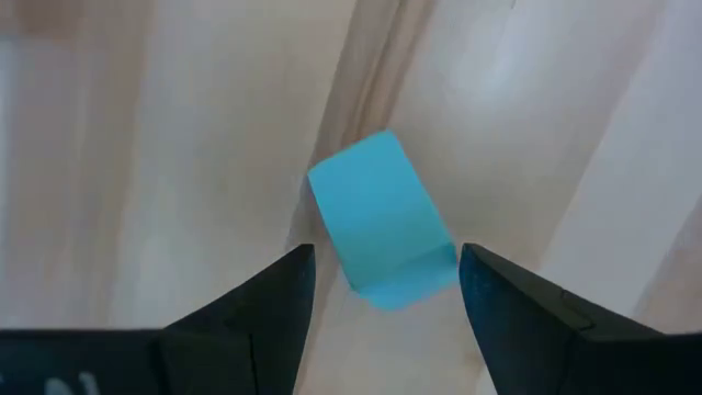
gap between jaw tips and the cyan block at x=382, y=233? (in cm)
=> Distance is 1.5 centimetres.
